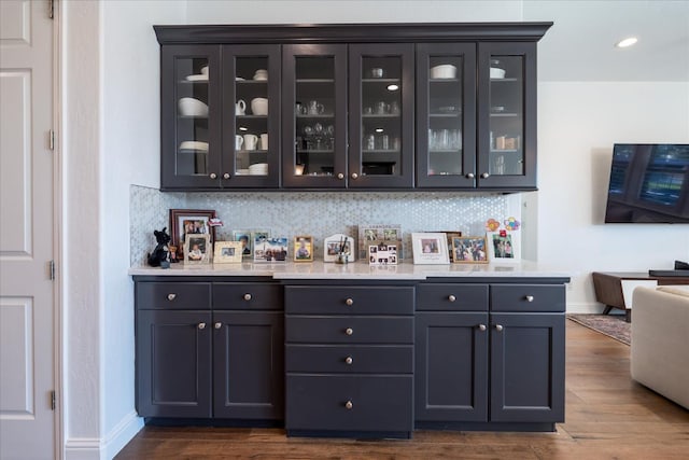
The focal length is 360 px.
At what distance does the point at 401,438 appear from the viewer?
2018 millimetres

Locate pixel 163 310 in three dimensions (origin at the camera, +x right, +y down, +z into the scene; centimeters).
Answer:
(-103, 46, 205)

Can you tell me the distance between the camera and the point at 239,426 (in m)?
2.12

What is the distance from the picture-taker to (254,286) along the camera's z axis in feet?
6.72

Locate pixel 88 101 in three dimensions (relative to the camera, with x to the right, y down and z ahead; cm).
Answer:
(-127, -64, 179)

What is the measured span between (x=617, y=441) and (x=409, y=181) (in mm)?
1881

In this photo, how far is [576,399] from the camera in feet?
8.20

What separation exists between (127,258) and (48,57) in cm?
107

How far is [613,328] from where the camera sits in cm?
411

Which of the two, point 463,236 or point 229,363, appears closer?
point 229,363

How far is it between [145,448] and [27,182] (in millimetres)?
1509

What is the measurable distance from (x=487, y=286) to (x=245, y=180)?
5.22 feet

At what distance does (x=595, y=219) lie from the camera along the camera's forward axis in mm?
4672

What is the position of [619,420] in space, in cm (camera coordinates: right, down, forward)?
(170, 118, 223)

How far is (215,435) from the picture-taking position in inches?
81.0

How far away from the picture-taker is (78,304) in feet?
5.89

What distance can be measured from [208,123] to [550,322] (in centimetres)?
236

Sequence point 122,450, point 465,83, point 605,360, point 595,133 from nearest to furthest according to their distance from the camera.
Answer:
point 122,450 < point 465,83 < point 605,360 < point 595,133

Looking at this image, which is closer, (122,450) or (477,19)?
(122,450)

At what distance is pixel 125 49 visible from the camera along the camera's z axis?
6.49ft

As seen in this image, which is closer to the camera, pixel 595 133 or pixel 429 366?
pixel 429 366

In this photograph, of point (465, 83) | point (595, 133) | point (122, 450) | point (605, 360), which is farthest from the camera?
point (595, 133)

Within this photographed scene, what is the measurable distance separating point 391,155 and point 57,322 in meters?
2.03
